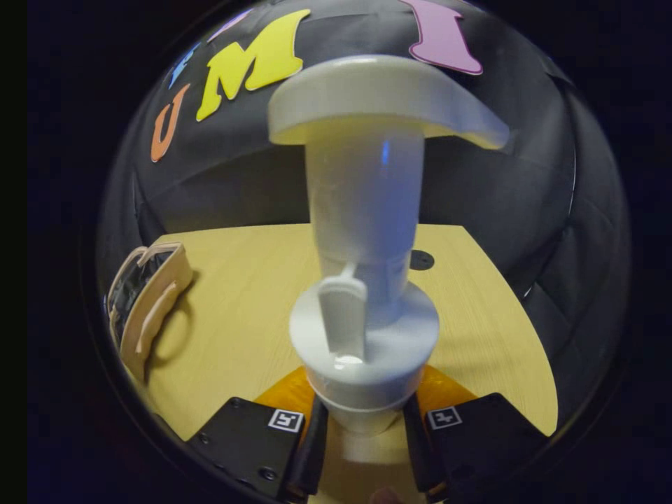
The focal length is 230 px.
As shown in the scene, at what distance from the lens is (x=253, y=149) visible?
530 millimetres

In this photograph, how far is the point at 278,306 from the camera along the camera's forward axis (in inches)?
11.50

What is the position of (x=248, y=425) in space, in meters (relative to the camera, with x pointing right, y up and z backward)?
(-0.037, -0.074, -0.058)

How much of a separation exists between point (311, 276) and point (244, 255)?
170mm

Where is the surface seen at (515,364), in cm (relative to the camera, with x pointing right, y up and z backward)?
(19.5, -13.5, -16.3)

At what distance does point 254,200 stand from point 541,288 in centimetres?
97.2

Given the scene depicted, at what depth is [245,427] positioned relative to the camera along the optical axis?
2.24 inches

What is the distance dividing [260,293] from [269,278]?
40 mm

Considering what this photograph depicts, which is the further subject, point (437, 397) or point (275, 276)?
point (275, 276)

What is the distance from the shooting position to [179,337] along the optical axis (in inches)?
9.48

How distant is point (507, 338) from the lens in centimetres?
19.9

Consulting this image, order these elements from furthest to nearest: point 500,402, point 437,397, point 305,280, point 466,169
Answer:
point 466,169
point 305,280
point 437,397
point 500,402

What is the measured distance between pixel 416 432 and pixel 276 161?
624mm

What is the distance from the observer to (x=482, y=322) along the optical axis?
230 mm

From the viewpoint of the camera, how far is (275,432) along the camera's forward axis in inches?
2.22

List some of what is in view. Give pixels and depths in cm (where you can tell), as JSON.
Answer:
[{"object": "pump bottle", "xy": [367, 230]}, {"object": "suitcase", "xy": [150, 309]}, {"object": "table", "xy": [251, 295], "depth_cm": 31.8}]

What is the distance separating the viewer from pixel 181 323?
26.5cm

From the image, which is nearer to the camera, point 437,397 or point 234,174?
point 437,397
